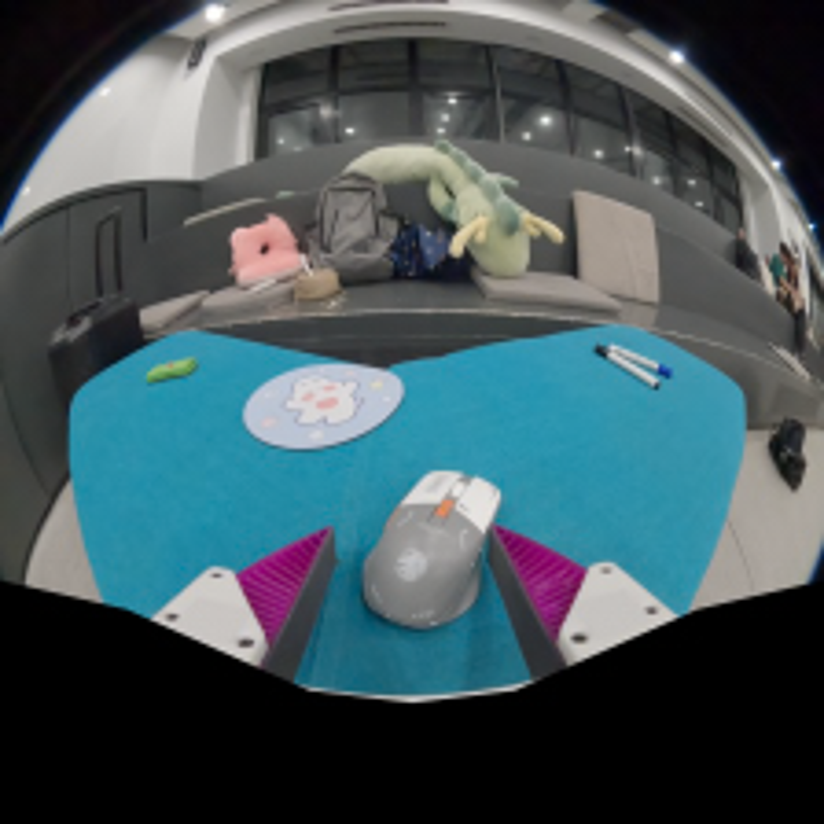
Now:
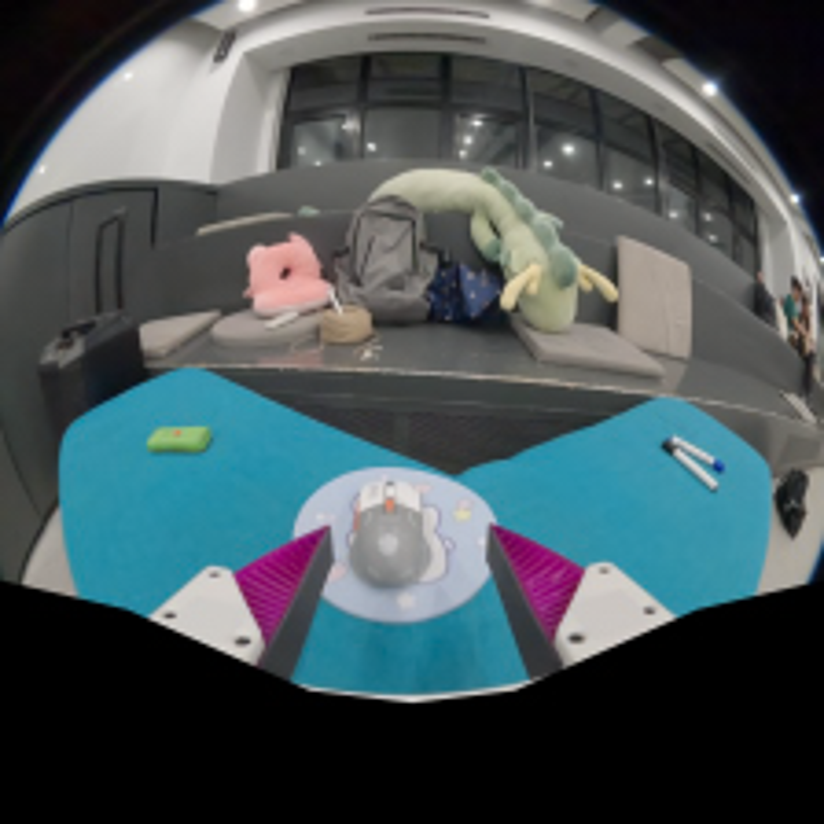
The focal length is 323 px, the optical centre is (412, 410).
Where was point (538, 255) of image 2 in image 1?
[485, 208]
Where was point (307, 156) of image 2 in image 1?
[286, 144]
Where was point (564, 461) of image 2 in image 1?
[484, 357]
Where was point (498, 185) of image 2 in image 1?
[450, 153]
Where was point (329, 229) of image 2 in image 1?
[301, 208]
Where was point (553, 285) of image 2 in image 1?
[500, 233]
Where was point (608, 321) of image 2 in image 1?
[571, 270]
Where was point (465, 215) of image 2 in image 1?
[422, 182]
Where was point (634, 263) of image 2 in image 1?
[591, 214]
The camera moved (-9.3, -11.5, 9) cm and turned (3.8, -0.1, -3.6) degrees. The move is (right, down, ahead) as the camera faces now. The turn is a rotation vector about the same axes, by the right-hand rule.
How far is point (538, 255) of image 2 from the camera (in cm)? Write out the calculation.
Same point in image 1: (485, 208)
Lens distortion: too large to triangulate
Depth ≈ 79.3 cm
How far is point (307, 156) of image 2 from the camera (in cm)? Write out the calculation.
Same point in image 1: (286, 144)
Lens distortion: too large to triangulate
Depth ≈ 192.5 cm
